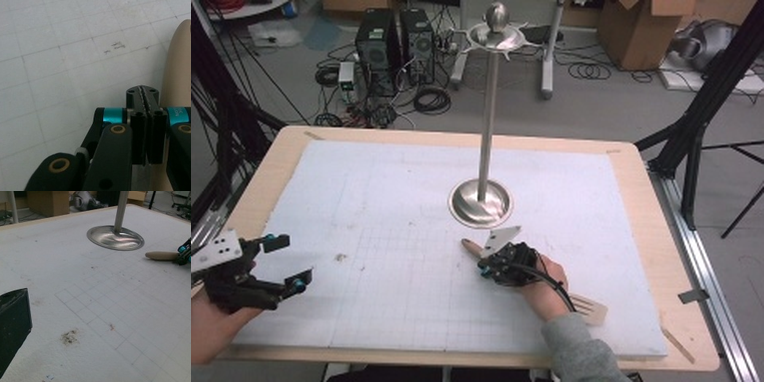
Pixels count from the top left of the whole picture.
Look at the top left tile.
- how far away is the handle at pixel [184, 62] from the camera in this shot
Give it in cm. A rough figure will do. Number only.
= 10
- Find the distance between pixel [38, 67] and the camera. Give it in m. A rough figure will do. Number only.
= 0.12
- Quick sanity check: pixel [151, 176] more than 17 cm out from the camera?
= no
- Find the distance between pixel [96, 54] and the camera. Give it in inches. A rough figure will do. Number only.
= 5
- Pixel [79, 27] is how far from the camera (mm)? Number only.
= 128
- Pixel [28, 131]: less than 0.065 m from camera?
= no
